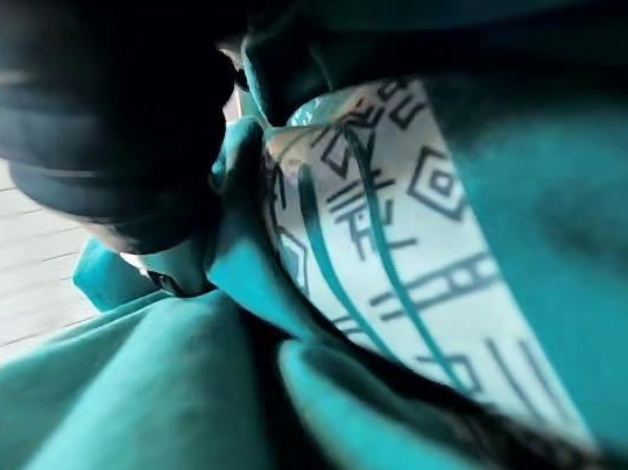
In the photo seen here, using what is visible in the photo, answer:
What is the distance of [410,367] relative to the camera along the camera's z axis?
0.191ft

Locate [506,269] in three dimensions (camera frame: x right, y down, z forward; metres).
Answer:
(0.024, 0.004, 0.047)

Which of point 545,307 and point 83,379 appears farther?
point 83,379

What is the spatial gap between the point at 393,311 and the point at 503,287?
16 millimetres

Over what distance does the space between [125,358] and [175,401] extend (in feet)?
0.07

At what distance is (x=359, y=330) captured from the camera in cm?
6.3

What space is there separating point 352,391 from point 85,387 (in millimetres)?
53

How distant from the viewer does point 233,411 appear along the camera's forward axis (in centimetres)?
5.9

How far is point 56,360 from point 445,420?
7.6 cm

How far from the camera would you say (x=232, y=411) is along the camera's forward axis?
0.06 m

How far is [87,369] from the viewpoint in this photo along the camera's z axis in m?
0.07

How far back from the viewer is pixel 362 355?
0.215 feet

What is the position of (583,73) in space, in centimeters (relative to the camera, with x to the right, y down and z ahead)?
(3.4, -2.1, 5.1)

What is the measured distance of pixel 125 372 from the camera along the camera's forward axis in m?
0.07

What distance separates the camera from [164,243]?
75 millimetres

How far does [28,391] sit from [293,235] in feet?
0.20

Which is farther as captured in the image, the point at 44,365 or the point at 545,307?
the point at 44,365

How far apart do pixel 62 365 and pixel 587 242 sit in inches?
3.62

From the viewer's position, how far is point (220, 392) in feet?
0.20

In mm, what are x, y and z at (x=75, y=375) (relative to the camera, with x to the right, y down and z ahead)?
(-49, 29, 71)

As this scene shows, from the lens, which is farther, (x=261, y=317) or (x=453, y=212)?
(x=261, y=317)
